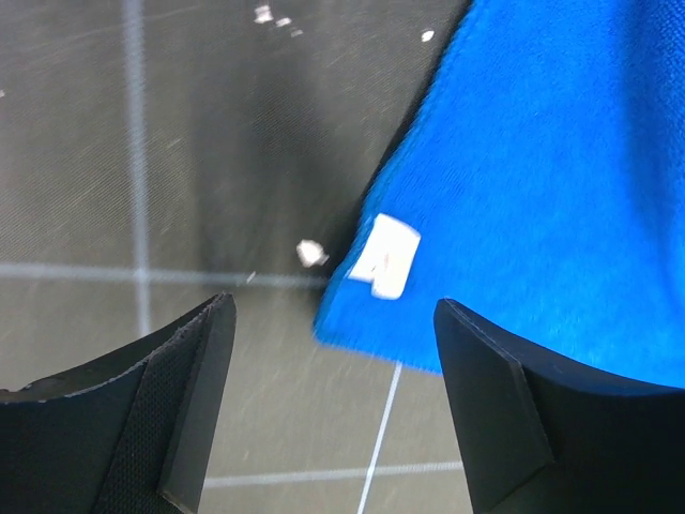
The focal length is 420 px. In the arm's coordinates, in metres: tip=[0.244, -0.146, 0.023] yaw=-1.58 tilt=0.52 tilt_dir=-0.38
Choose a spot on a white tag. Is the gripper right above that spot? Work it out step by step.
White tag: at (383, 255)
Spot straight below the gripper: (327, 294)
Gap right in the image ≈ 0.021 m
Gap up in the image ≈ 0.015 m
Image right, in the arm's axes = (cos(yaw), sin(yaw)) = (cos(-1.58), sin(-1.58)) = (-0.009, -1.000)
Image up, in the arm's axes = (-sin(yaw), cos(yaw)) = (1.000, -0.009)
Move = gap right * image right + gap up * image up = 0.021 * (-0.009, -1.000) + 0.015 * (1.000, -0.009) = (0.015, -0.021) m
New position = tip + move = (0.244, -0.146) + (0.015, -0.021) = (0.259, -0.167) m
Distance to move = sqrt(0.015^2 + (-0.021)^2) = 0.026 m
Lined up (within 0.02 m)? 0.026 >= 0.02, so no
